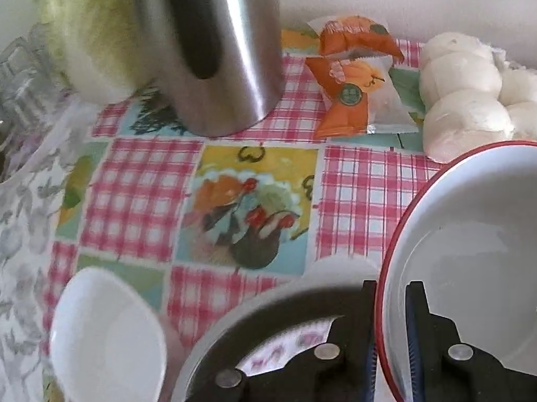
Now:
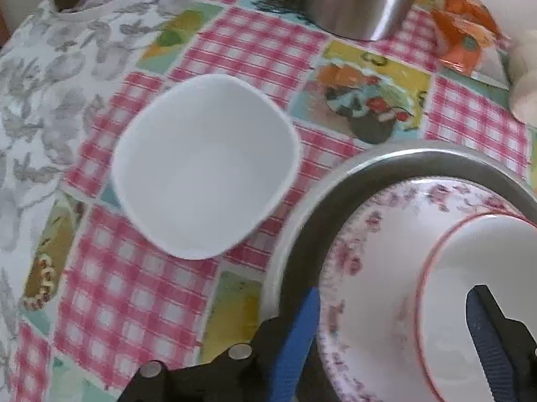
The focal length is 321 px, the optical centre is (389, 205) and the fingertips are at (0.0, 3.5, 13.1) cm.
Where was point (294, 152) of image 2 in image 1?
[157, 342]
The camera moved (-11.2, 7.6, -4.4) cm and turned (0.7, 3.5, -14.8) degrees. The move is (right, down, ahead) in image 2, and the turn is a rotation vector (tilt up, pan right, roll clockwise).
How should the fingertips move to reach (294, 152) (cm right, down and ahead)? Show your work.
Match in image 1: (157, 342)
Lens distortion: too large to triangulate
Depth by eye ≈ 17.9 cm
Right of the camera ≈ -5.5 cm
Down from the camera ≈ -3.1 cm
From the fingertips = (right, down, depth) − fingertips = (-5.5, -3.1, 17.9) − (0.0, 3.5, 13.1) = (-5.5, -6.6, 4.8) cm
If I closed now, would that point be between the fingertips? no
